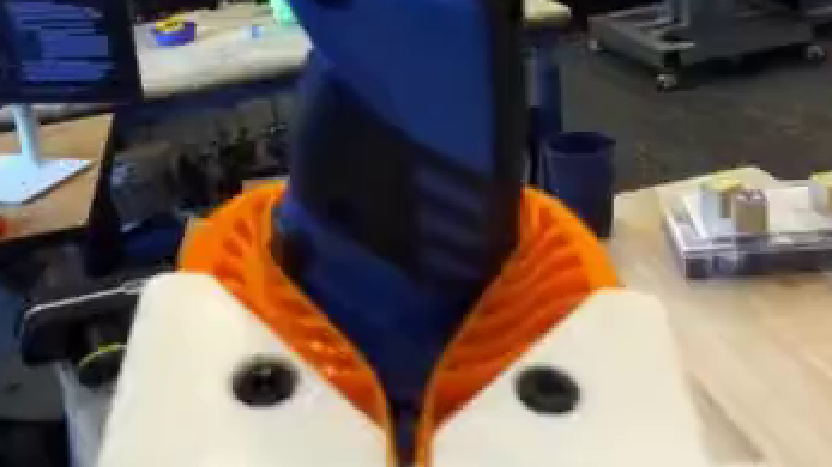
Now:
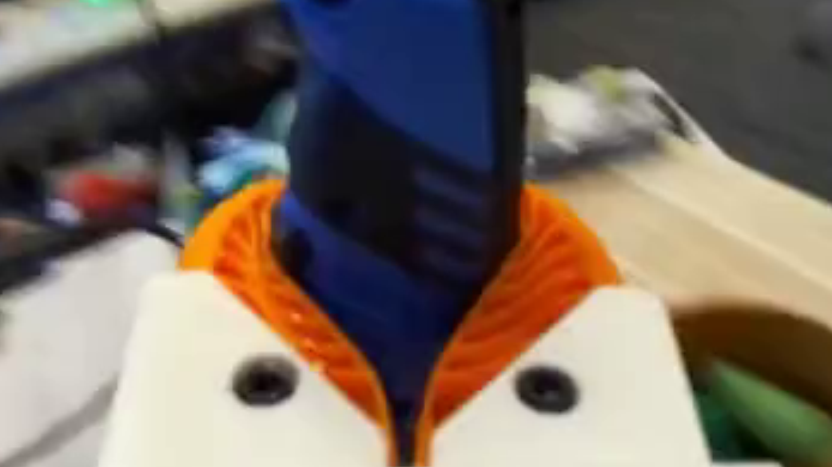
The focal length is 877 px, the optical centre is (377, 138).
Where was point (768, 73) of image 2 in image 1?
out of view
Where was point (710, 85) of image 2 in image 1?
out of view
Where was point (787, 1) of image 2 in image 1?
out of view
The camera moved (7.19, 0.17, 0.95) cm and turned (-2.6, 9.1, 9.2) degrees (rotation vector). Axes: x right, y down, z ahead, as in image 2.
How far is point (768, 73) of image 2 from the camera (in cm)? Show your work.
Match in image 1: out of view, so can't triangulate
Estimated depth ≈ 297.4 cm
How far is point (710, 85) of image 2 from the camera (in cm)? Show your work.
Match in image 1: out of view, so can't triangulate
Estimated depth ≈ 298.8 cm
